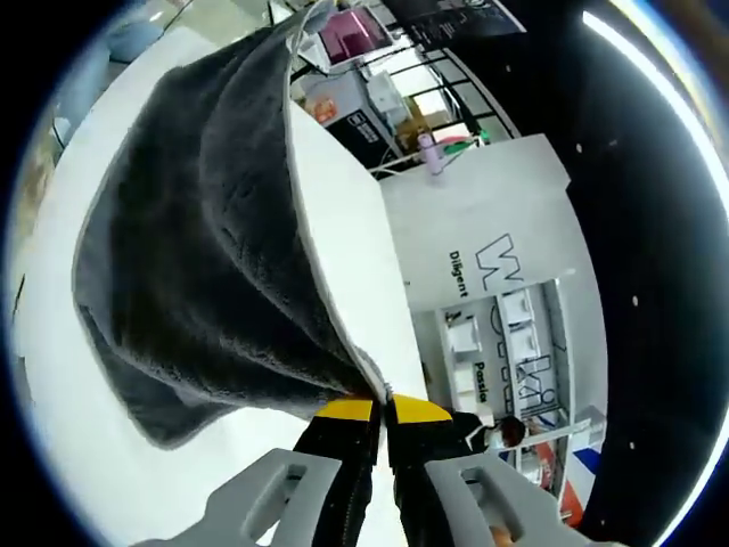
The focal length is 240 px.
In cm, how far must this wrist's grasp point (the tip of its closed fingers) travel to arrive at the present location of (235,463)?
27.5

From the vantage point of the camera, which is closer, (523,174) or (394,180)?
(523,174)

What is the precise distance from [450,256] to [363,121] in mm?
1757

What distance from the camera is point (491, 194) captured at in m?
2.419

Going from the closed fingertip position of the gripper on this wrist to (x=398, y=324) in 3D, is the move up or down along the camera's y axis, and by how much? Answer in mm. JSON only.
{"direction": "down", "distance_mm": 91}

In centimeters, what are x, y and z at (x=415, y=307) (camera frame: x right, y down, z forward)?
(42.0, 26.1, 278.8)

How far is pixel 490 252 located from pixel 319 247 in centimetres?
240.2

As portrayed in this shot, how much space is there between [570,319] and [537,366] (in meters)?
0.651

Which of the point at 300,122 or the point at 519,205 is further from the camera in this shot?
the point at 519,205

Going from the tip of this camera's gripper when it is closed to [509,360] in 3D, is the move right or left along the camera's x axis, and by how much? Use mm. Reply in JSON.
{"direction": "right", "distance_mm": 1099}

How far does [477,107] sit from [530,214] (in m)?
2.368

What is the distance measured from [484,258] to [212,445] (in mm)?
2749

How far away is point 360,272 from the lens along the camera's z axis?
70.8 centimetres

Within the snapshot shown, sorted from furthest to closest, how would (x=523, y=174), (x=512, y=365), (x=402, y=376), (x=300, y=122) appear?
(x=523, y=174) > (x=512, y=365) > (x=402, y=376) > (x=300, y=122)

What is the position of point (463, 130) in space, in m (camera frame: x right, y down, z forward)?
(1.337, -2.466, 3.107)

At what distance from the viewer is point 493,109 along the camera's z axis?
291.0 cm

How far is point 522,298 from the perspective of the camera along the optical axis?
179.3 centimetres

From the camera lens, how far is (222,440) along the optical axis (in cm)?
20.6

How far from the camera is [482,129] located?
3.036 m

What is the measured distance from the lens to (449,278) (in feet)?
8.722

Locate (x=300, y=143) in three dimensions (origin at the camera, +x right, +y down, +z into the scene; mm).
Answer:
(-222, -397, 565)

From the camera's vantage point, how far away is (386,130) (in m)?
2.167

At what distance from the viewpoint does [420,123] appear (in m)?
2.374

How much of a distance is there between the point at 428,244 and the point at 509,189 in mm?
1191

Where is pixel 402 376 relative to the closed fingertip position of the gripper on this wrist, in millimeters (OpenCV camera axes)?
(70, 264, 665)

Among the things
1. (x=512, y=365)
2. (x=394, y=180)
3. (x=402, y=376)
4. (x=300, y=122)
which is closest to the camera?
(x=300, y=122)

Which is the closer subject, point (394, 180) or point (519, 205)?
point (519, 205)
